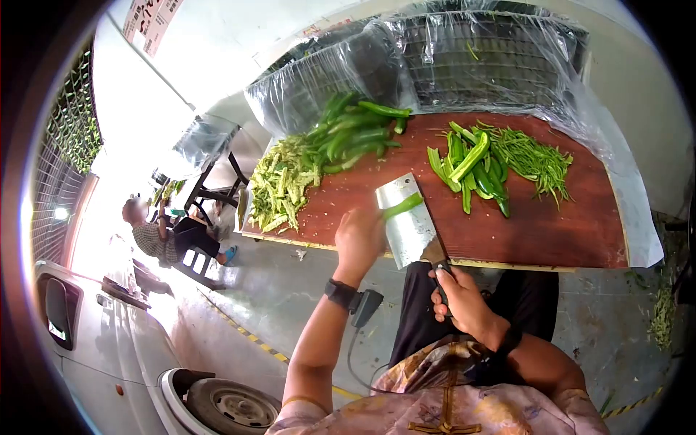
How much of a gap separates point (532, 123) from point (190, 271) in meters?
2.522

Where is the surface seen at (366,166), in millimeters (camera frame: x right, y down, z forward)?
(-5, -151, 517)

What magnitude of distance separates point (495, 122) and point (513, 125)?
4.8cm

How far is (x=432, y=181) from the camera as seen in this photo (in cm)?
42.9

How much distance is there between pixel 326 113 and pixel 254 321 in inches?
55.44

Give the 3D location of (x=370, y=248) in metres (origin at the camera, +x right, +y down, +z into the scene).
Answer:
(0.004, 0.031, 0.371)

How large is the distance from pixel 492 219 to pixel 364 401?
36.2 centimetres

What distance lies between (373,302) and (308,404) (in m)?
0.202

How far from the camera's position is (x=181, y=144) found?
0.961m

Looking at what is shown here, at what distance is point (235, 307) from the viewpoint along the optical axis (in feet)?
4.639

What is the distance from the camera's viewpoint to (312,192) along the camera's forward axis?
55.4 cm

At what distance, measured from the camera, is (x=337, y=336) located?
1.079 ft

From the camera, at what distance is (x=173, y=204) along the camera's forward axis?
47.30 inches

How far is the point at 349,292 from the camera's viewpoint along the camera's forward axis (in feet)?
1.185

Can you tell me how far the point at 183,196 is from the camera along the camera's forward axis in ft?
3.797

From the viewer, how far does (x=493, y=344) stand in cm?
25.0

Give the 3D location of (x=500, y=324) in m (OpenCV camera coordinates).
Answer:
(0.185, 0.131, 0.252)
